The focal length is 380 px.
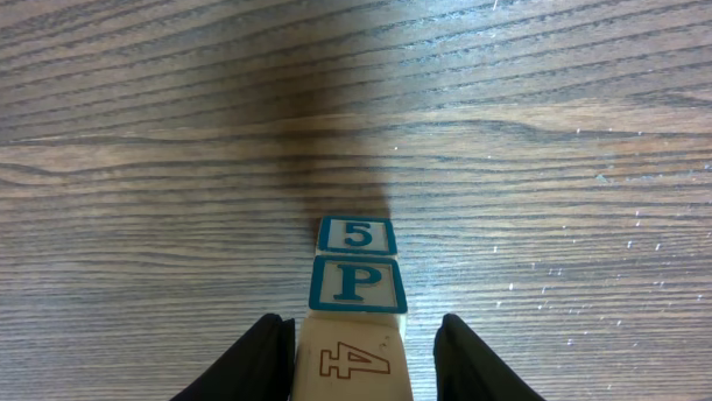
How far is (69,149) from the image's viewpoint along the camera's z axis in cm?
15.2

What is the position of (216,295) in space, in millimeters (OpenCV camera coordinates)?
(-67, 45, 180)

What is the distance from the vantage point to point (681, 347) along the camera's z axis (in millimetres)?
192

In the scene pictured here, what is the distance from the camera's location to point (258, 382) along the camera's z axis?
0.241 ft

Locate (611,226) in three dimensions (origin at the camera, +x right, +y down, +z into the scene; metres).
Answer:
(0.111, 0.011, 0.165)

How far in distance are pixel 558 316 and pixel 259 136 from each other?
0.536ft

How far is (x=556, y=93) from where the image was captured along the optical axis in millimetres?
143

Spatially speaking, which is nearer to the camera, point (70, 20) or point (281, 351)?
point (281, 351)

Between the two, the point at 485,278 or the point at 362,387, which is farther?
the point at 485,278

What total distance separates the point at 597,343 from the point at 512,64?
0.147m

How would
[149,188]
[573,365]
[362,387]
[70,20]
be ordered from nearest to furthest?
[362,387]
[70,20]
[149,188]
[573,365]

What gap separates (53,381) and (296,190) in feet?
0.594

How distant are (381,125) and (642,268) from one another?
0.138 m

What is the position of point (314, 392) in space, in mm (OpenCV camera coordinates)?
(-9, 39, 76)

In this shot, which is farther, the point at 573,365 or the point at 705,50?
the point at 573,365

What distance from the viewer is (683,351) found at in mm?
192

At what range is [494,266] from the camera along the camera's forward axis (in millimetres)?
173

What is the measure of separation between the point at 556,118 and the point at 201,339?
0.193 m

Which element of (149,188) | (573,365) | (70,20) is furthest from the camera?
(573,365)

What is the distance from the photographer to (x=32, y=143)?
5.95 inches

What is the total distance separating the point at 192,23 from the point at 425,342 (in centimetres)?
17.3

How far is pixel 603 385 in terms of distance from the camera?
202 millimetres

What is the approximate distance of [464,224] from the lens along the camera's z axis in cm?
16.5
